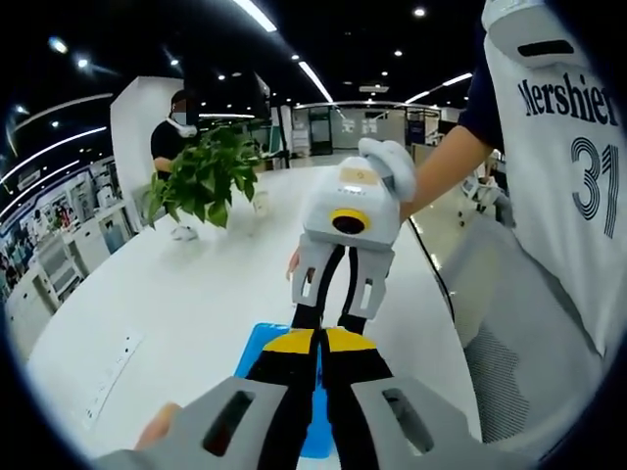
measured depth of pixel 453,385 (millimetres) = 176
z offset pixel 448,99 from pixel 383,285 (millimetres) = 3872
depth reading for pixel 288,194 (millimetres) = 991
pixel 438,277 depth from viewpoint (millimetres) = 372
